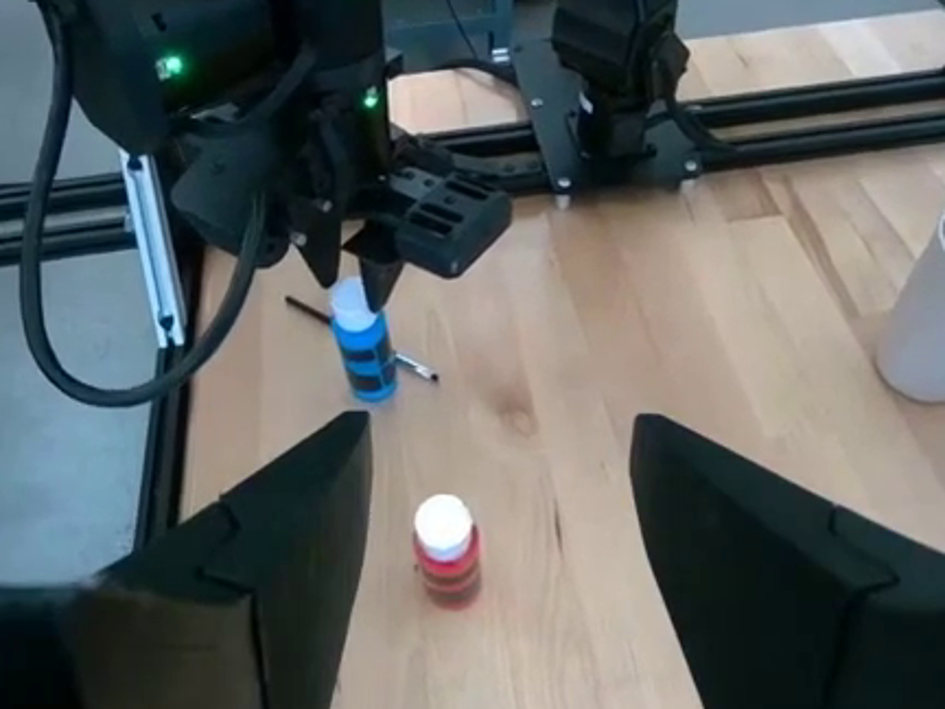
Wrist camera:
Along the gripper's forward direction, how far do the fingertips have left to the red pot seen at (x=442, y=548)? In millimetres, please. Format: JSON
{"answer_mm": 179}
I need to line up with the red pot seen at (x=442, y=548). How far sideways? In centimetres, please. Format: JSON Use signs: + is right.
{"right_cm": -1.1}
